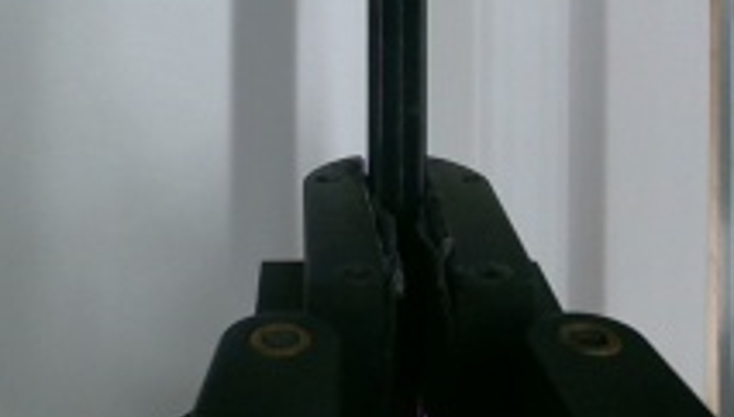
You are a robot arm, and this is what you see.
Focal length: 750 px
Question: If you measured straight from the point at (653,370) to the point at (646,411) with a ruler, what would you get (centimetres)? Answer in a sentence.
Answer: A straight line from the point at (653,370) to the point at (646,411) would be 0.7 cm long.

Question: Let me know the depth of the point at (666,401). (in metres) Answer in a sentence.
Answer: The z-distance from the camera to the point at (666,401) is 0.066 m.

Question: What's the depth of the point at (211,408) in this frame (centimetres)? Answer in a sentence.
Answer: The distance from the camera to the point at (211,408) is 6.3 cm.

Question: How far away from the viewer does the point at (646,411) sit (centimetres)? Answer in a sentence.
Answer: The point at (646,411) has a depth from the camera of 6.4 cm.

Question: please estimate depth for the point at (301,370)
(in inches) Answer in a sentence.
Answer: In camera coordinates, the point at (301,370) has a depth of 2.7 in.

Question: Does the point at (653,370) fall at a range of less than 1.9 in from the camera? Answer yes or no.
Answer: no

